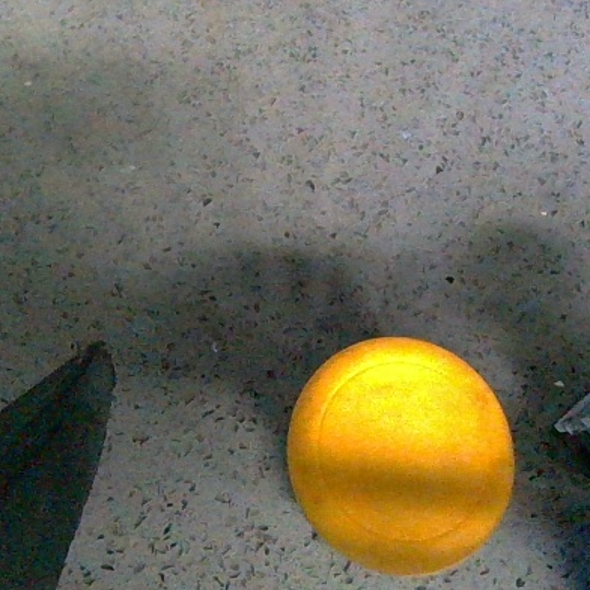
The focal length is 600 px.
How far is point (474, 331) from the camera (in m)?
0.182
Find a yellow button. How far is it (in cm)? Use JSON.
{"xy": [398, 443], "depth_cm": 9.8}
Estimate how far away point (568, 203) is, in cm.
20.1
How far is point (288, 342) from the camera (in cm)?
18.2
